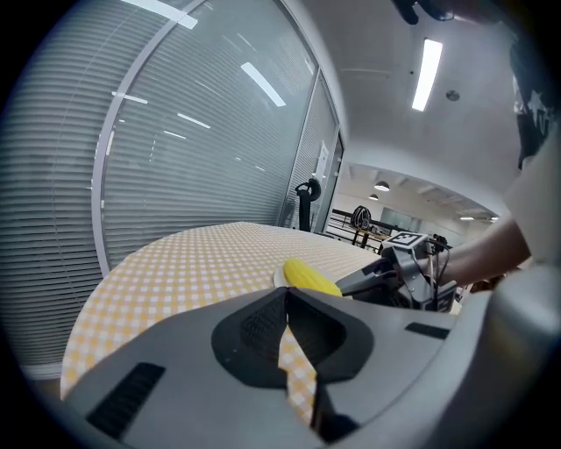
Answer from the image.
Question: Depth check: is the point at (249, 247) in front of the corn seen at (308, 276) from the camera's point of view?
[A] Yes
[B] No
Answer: [B] No

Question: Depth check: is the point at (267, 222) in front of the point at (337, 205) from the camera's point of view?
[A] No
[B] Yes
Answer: [B] Yes

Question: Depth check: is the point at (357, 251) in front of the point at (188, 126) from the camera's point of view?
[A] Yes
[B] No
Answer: [B] No

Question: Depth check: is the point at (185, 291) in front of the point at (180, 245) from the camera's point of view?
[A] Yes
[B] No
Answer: [A] Yes

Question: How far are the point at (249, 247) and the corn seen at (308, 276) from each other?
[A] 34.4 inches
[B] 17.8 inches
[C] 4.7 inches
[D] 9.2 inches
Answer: [D] 9.2 inches

